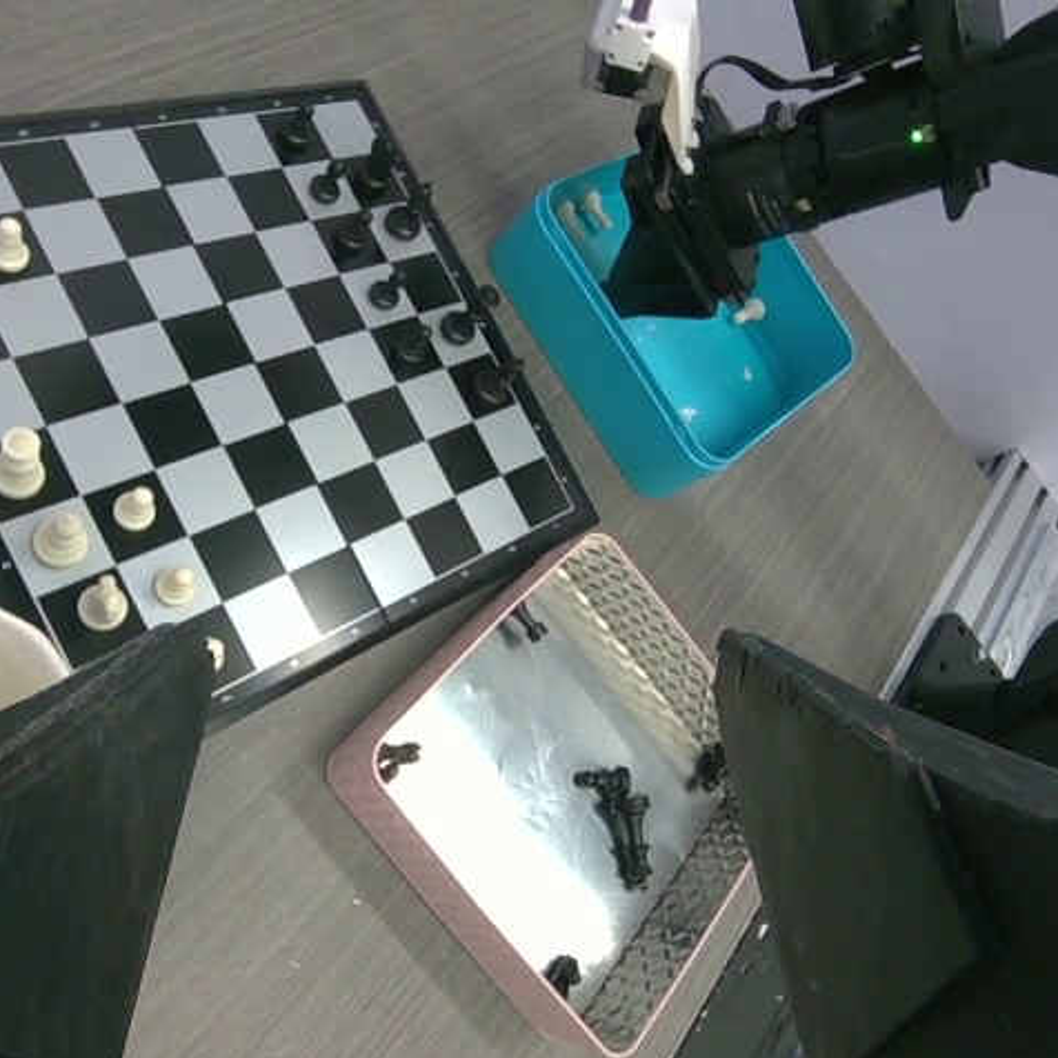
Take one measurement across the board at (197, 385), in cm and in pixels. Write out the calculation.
True size ~ 27.7 cm
Edge pixels: (57, 115), (341, 659)
Apparent size = sqrt((341 - 57)**2 + (659 - 115)**2) = 614 px
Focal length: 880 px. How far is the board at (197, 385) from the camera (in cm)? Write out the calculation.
Depth = focal length * true size / apparent size = 880 * 27.7 / 614 = 39.7 cm
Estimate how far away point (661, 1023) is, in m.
0.426
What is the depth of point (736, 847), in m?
0.435
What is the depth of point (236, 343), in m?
0.401
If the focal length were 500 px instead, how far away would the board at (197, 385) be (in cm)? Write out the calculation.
Depth = focal length * true size / apparent size = 500 * 27.7 / 614 = 22.6 cm
